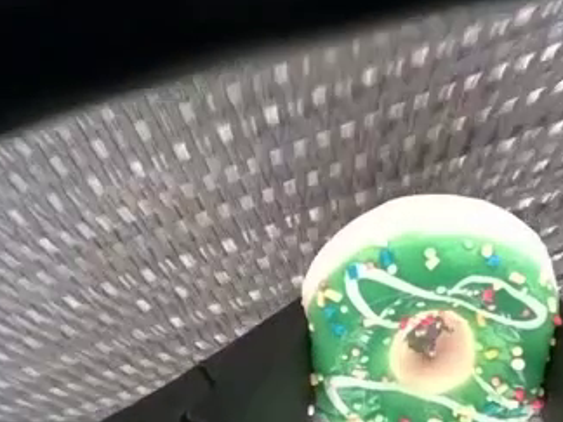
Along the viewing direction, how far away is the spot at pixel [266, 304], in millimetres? Looks like 139 millimetres.
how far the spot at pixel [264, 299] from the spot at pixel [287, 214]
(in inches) approx 0.9 inches
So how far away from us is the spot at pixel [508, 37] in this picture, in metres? I'd estimate 0.104 metres.
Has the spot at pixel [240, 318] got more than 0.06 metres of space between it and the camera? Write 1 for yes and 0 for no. 1
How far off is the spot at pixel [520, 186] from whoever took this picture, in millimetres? 114 millimetres from the camera.
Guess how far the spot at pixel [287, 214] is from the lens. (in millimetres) Estimated at 129 millimetres.
